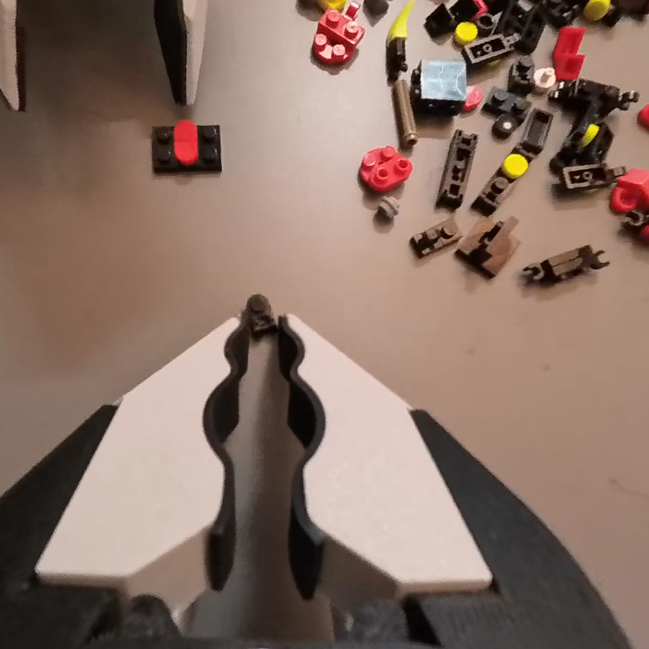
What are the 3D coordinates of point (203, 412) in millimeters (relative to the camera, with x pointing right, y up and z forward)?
(-25, -18, 89)

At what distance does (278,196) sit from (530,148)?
94 mm

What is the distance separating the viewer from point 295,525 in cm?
7.4

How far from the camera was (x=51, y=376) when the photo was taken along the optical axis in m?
0.141

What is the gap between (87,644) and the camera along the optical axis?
5.0 cm

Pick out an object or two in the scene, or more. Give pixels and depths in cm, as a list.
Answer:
- grey table (72, 345): 14.5 cm

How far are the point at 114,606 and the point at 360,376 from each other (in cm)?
6.5

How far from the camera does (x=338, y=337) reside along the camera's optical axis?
0.160 meters

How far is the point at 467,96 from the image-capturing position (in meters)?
0.187

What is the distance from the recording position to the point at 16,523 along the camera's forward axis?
0.063m

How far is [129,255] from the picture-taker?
0.155 meters

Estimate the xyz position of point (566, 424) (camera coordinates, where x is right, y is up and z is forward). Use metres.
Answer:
(0.078, -0.035, 0.164)

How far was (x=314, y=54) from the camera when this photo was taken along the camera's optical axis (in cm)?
18.6

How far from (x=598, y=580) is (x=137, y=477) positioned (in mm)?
152
